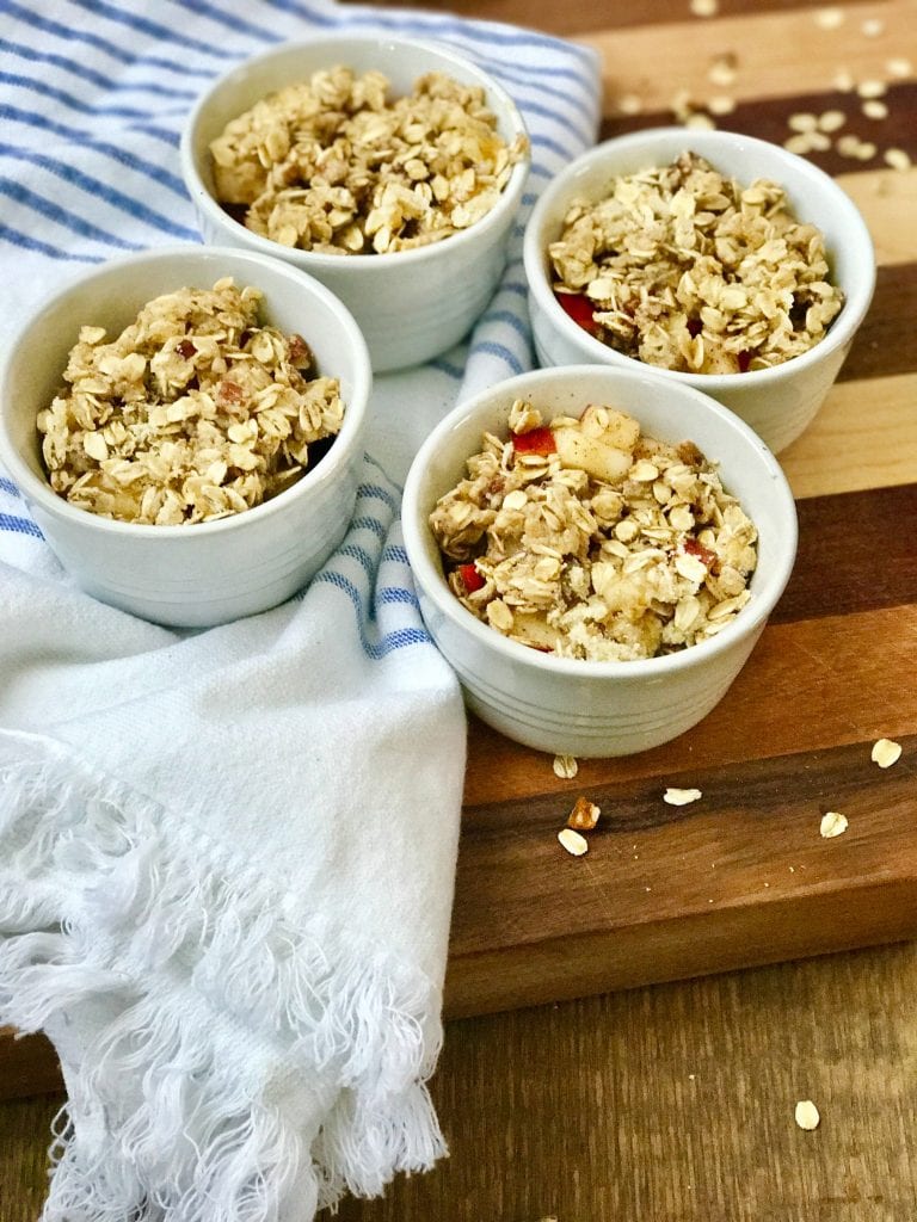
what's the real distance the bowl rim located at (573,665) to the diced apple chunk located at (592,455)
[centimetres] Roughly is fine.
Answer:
6 cm
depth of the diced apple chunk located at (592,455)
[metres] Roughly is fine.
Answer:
Close to 0.48 m.
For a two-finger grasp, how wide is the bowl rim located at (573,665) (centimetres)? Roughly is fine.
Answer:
My estimate is 9 cm.
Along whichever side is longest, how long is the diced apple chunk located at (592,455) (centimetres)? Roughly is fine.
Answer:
I'd guess 2 cm.
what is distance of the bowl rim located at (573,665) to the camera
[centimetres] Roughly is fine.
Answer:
Its depth is about 44 cm.
